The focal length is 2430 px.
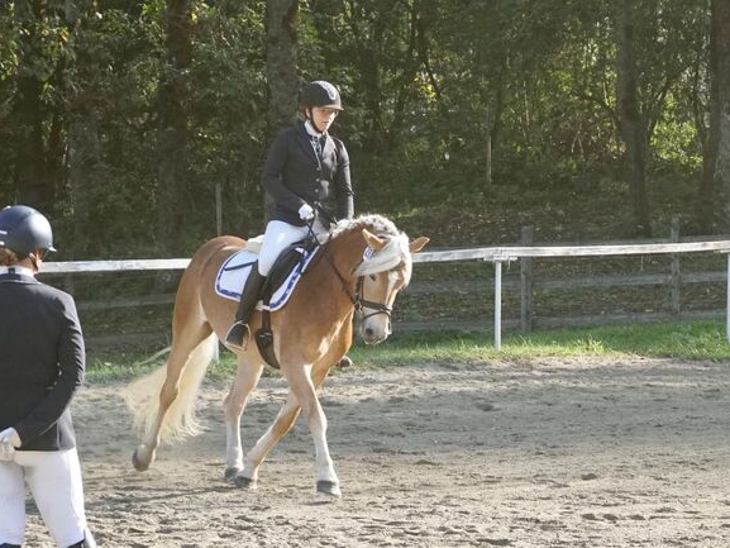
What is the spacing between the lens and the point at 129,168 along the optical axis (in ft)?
172

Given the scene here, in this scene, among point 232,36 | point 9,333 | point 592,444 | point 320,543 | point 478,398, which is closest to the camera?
point 9,333

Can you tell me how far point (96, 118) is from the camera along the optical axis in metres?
46.7

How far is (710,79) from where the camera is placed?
53.6 metres

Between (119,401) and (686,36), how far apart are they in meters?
29.5

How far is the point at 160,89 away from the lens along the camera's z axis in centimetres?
4480

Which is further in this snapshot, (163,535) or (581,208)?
(581,208)

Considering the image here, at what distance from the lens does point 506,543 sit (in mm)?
12575

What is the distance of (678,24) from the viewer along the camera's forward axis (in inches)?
1903

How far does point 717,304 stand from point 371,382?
599 inches

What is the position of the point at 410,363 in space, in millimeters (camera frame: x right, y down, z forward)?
(506, 998, 27045)

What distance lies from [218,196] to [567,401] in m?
23.4

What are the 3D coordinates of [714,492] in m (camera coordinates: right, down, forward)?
(2.20, 1.38, 15.30)

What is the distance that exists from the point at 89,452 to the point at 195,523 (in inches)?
206

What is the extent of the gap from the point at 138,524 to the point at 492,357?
1420 cm

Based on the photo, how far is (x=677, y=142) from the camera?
6259 centimetres

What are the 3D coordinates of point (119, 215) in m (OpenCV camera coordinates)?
(-5.07, -1.20, 50.27)

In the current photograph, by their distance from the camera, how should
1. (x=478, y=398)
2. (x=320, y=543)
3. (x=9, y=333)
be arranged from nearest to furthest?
(x=9, y=333)
(x=320, y=543)
(x=478, y=398)

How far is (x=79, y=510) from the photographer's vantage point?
900cm

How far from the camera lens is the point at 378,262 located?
615 inches

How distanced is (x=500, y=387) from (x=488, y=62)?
24.7 meters

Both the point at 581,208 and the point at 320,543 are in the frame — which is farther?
the point at 581,208

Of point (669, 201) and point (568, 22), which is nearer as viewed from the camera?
point (568, 22)
